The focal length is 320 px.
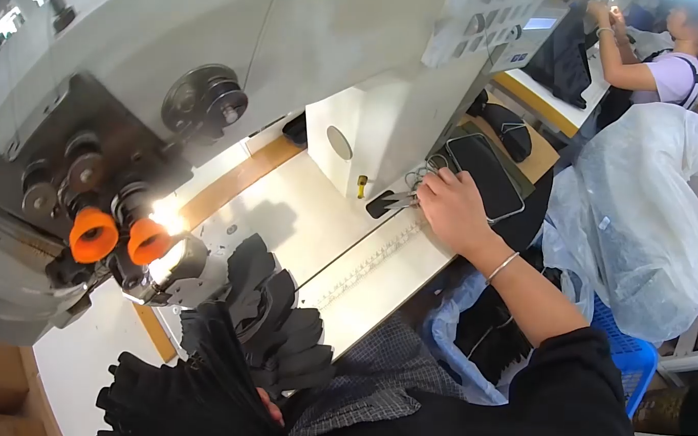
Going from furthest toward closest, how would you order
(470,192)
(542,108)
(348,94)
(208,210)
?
1. (542,108)
2. (208,210)
3. (470,192)
4. (348,94)

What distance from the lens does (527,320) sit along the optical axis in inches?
13.86

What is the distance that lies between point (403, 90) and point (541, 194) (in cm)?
45.8

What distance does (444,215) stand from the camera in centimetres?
40.7

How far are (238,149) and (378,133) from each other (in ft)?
0.97

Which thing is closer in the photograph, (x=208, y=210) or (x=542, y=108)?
(x=208, y=210)

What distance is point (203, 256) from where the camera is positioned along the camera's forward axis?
0.32 metres

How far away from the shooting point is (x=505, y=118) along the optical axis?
53.1 centimetres

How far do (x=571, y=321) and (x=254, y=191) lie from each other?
498 millimetres

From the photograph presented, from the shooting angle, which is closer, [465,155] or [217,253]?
[217,253]

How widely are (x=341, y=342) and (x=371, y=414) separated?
0.15 m

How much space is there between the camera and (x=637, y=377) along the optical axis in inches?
19.43

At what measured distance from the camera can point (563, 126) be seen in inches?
24.40

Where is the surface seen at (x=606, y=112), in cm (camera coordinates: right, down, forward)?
(91.2, -42.4, 81.8)

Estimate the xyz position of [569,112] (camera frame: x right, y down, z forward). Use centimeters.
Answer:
(52.1, -27.7, 59.9)

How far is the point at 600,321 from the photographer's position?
62.5 cm

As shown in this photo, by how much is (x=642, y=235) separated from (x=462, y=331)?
0.51 m

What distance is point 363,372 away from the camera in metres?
0.53

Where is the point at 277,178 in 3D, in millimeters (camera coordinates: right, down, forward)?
(-117, -65, 497)

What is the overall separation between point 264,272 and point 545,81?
0.73 meters

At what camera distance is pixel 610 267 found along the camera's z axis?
48.9 centimetres

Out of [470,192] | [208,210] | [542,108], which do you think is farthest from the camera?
[542,108]

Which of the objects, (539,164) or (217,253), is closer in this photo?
(217,253)
